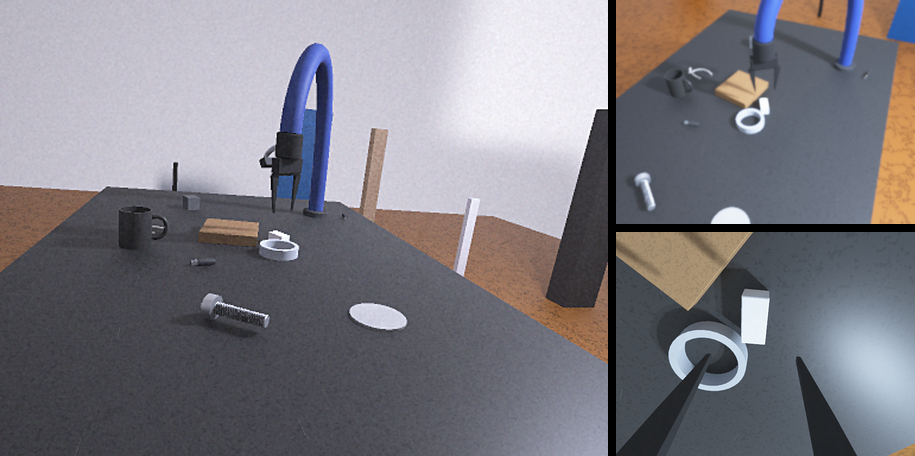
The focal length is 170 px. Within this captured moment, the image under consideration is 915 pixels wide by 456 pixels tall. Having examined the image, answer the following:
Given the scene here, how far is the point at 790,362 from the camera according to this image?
241 millimetres

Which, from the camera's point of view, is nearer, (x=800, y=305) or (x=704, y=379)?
(x=800, y=305)

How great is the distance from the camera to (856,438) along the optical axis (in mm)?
338

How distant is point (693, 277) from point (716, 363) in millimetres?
123

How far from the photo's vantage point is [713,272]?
0.154 meters

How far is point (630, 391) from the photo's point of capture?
0.899ft

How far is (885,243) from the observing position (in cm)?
16.5

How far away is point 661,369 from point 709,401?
0.090 meters

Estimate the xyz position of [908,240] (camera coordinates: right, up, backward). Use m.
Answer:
(0.137, 0.099, -0.164)

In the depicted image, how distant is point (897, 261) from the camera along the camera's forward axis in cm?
17.3

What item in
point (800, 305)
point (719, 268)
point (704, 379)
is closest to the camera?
point (719, 268)

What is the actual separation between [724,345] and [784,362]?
86mm

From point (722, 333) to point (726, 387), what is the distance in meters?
0.082

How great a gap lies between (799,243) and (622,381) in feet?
1.024

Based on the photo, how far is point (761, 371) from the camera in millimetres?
250

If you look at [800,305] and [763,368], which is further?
[763,368]

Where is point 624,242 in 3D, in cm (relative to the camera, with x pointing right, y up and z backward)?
(-11.8, 8.5, -14.2)

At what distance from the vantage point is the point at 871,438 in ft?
1.110

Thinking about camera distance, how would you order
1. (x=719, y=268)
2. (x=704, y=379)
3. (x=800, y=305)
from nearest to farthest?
(x=719, y=268) < (x=800, y=305) < (x=704, y=379)

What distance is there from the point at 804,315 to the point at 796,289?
3.3 centimetres

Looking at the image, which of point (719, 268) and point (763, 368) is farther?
point (763, 368)

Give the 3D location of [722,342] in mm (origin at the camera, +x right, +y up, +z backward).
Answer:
(-49, 2, -197)

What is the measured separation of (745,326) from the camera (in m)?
0.180
